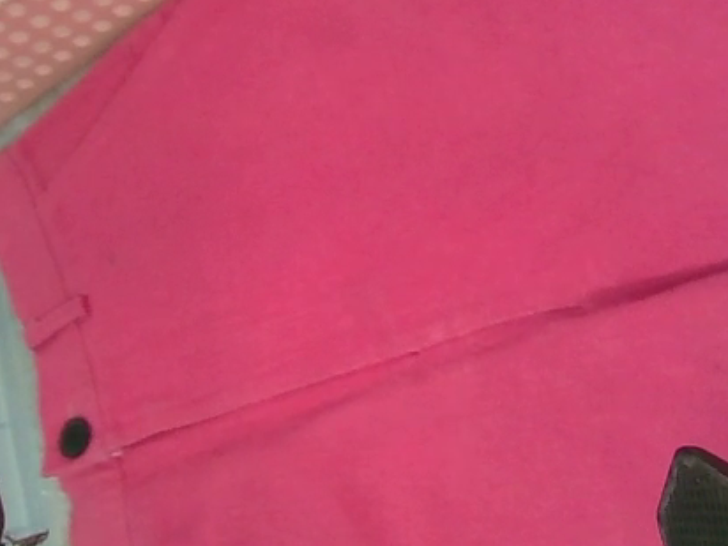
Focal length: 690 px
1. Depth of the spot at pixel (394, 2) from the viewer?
The depth is 0.325 meters.
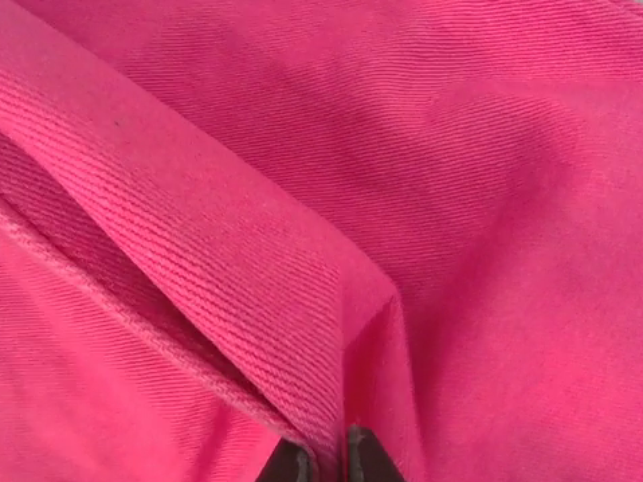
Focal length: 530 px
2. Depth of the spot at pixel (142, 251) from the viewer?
The depth is 0.097 meters.
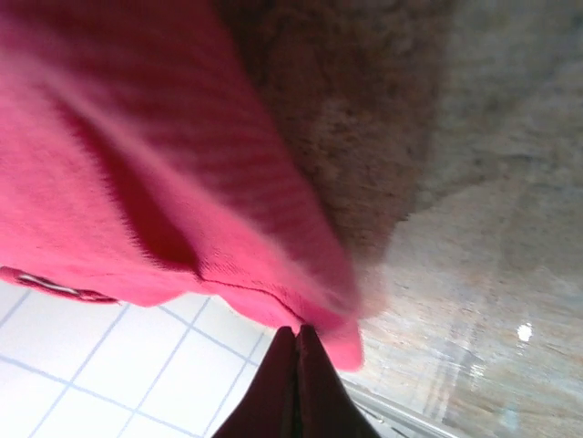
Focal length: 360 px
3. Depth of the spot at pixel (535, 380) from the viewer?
The depth is 0.084 meters.
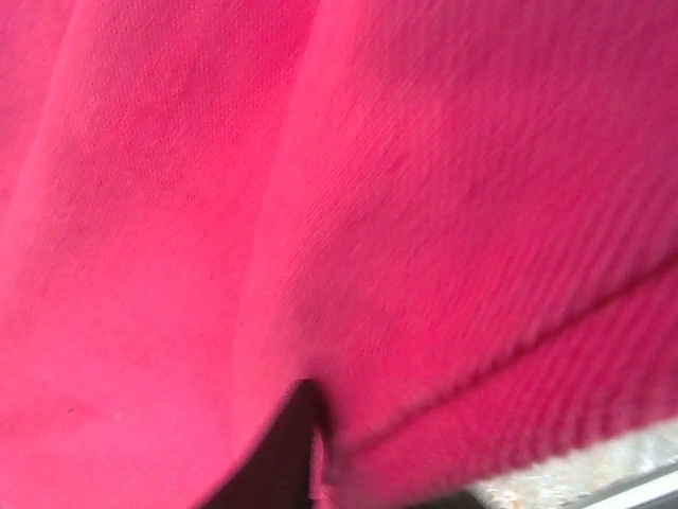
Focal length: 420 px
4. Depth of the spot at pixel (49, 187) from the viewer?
The depth is 0.151 meters.
